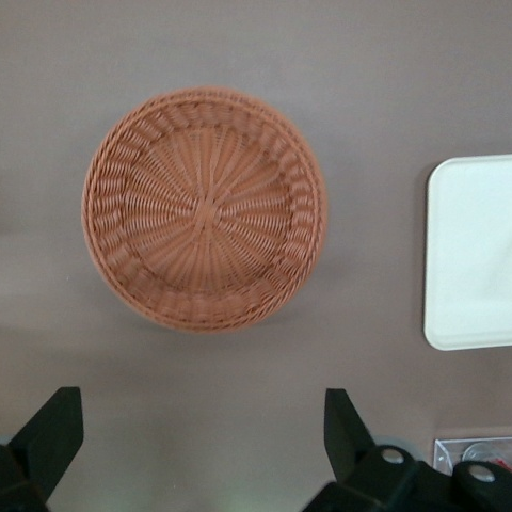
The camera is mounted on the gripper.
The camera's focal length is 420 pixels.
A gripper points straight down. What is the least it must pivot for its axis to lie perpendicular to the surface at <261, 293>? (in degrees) 56
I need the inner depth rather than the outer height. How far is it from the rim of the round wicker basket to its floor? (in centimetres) 4.6
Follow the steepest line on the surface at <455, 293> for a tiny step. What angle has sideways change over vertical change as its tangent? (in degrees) 90
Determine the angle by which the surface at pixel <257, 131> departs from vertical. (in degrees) 29
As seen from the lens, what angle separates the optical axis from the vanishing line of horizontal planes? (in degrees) 79
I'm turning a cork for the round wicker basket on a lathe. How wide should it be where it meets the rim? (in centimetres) 27.4
